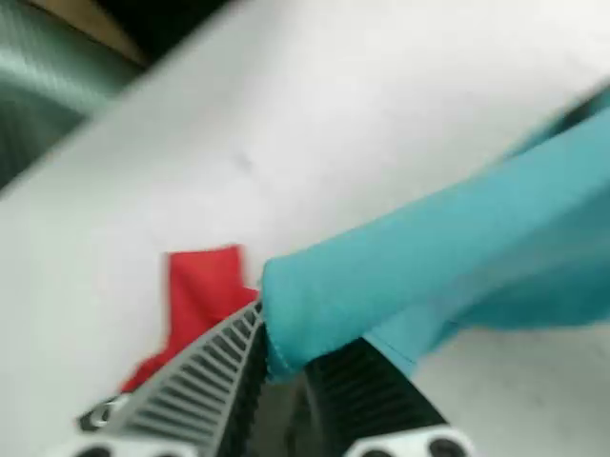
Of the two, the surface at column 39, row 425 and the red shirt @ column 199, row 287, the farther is the surface at column 39, row 425.
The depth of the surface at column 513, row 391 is 0.268m.
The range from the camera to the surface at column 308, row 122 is 0.355m.
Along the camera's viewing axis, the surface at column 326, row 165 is 0.343m out.
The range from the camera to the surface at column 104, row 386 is 0.394m.
